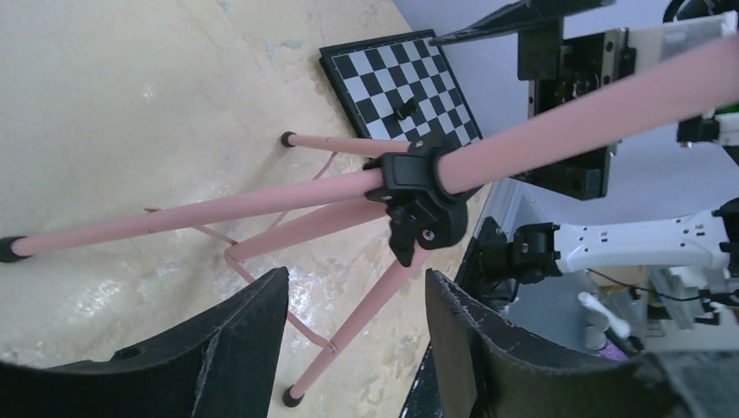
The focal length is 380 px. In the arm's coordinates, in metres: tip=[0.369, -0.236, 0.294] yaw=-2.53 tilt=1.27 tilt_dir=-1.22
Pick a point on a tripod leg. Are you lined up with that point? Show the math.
Tripod leg: pixel (378, 300)
Spot straight below the gripper: (173, 312)
Gap right in the image ≈ 0.076 m
Gap up in the image ≈ 0.000 m
Image right, in the arm's axes = (cos(yaw), sin(yaw)) = (cos(-2.53), sin(-2.53)) = (-0.819, -0.574)
Image up, in the arm's axes = (-sin(yaw), cos(yaw)) = (0.574, -0.819)
Move = gap right × image right + gap up × image up = 0.076 × (-0.819, -0.574) + 0.000 × (0.574, -0.819) = (-0.062, -0.044) m
New position = tip + move = (0.369, -0.236) + (-0.062, -0.044) = (0.307, -0.280) m
Length of the move = √((-0.062)² + (-0.044)²) = 0.076 m
Lined up (within 0.02 m)? 0.076 ≥ 0.02, so no
